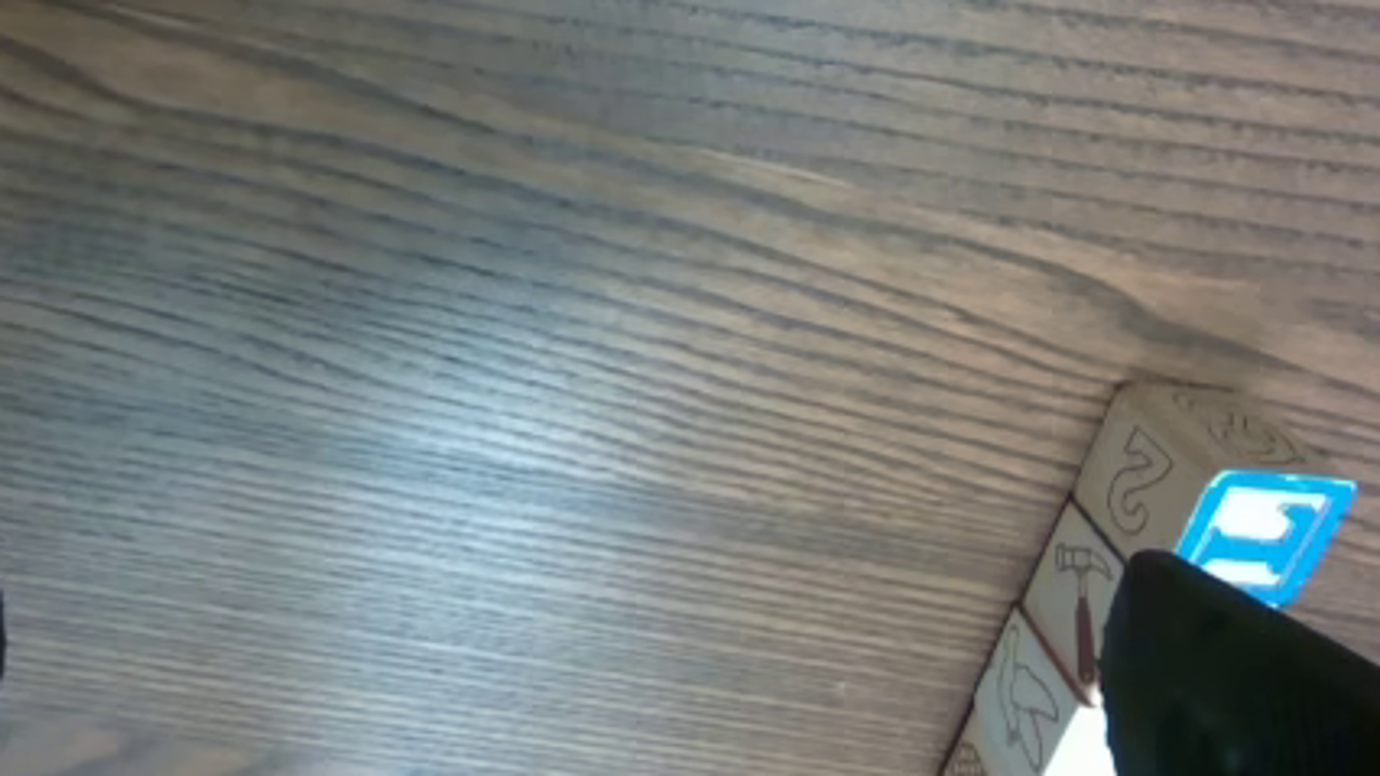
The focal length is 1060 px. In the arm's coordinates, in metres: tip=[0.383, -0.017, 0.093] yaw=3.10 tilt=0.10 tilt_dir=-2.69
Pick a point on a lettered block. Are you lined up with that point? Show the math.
Lettered block: at (1206, 488)
Spot straight below the gripper: (484, 199)
Error right in the image ~ 0.130 m
Error up in the image ~ -0.048 m
Image right, in the arm's axes = (cos(yaw), sin(yaw)) = (cos(3.10), sin(3.10)) = (-0.999, 0.042)
Image up, in the arm's axes = (-sin(yaw), cos(yaw)) = (-0.042, -0.999)
Move = error right * image right + error up * image up = 0.130 * (-0.999, 0.042) + (-0.048) * (-0.042, -0.999) = (-0.128, 0.053) m
Target = tip + move = (0.383, -0.017) + (-0.128, 0.053) = (0.255, 0.036) m
Length of the move = sqrt((-0.128)**2 + 0.053**2) = 0.139 m
Lined up (within 0.02 m)? 0.139 >= 0.02, so no
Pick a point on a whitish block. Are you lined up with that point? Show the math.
Whitish block: at (1069, 592)
Spot straight below the gripper: (484, 199)
Error right in the image ~ 0.124 m
Error up in the image ~ -0.088 m
Image right, in the arm's axes = (cos(yaw), sin(yaw)) = (cos(3.10), sin(3.10)) = (-0.999, 0.042)
Image up, in the arm's axes = (-sin(yaw), cos(yaw)) = (-0.042, -0.999)
Move = error right * image right + error up * image up = 0.124 * (-0.999, 0.042) + (-0.088) * (-0.042, -0.999) = (-0.120, 0.093) m
Target = tip + move = (0.383, -0.017) + (-0.120, 0.093) = (0.263, 0.076) m
Length of the move = sqrt((-0.120)**2 + 0.093**2) = 0.152 m
Lined up (within 0.02 m)? 0.152 >= 0.02, so no
